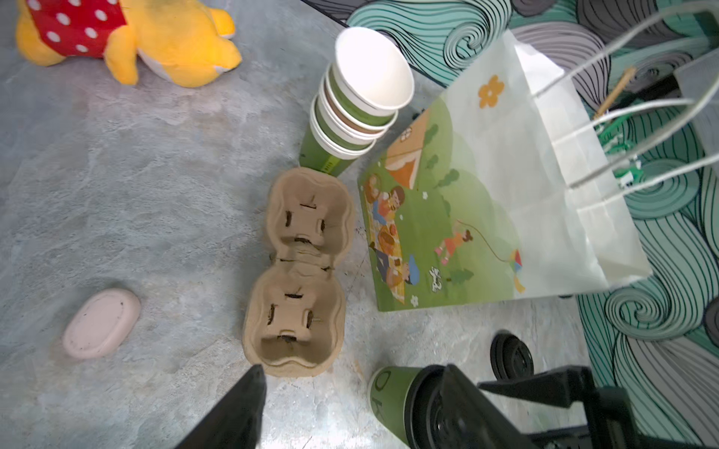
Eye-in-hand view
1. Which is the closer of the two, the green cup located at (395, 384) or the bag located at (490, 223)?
The bag.
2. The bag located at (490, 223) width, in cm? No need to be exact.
21 centimetres.
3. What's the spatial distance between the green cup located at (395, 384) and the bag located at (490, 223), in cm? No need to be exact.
20 centimetres.
